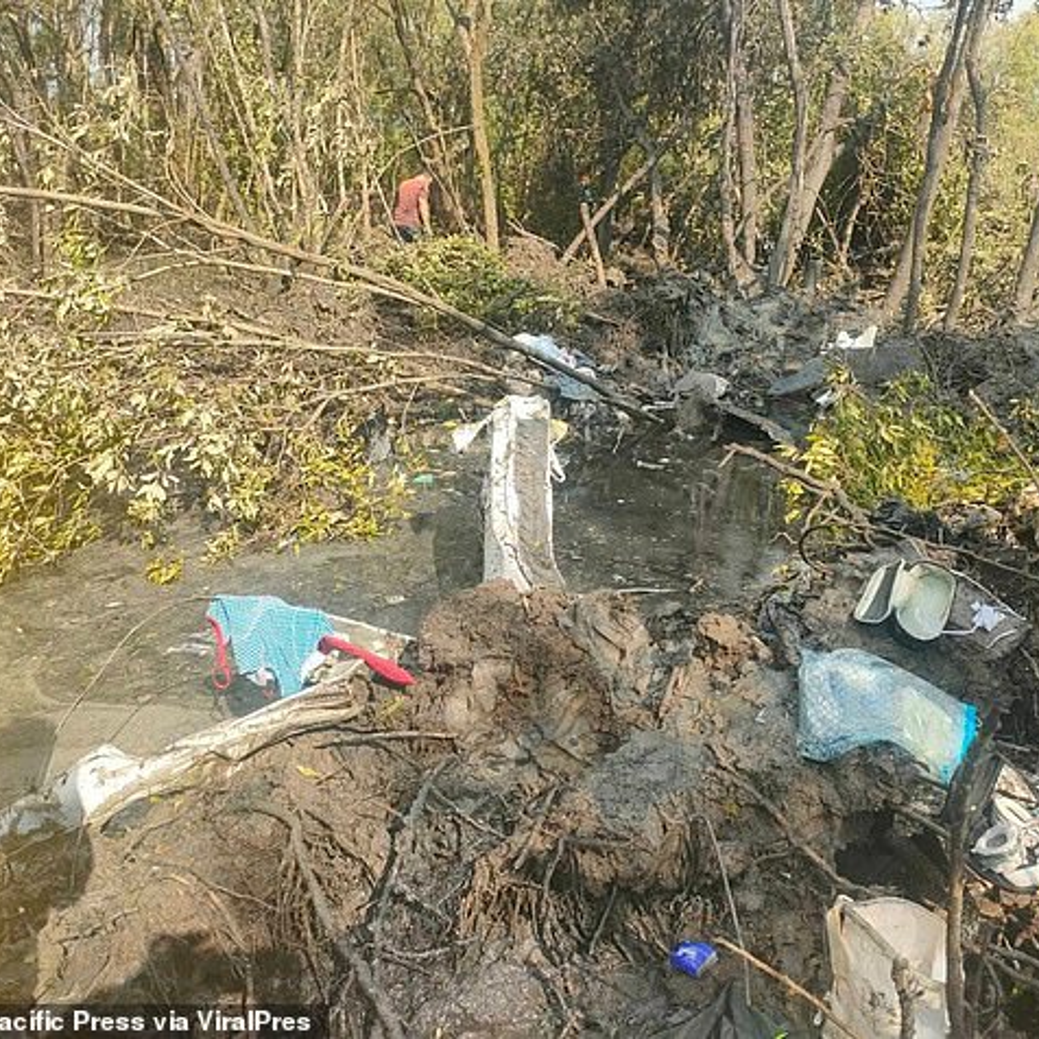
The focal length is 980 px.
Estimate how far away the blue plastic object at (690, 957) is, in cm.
247.6
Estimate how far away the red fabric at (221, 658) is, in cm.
366.0
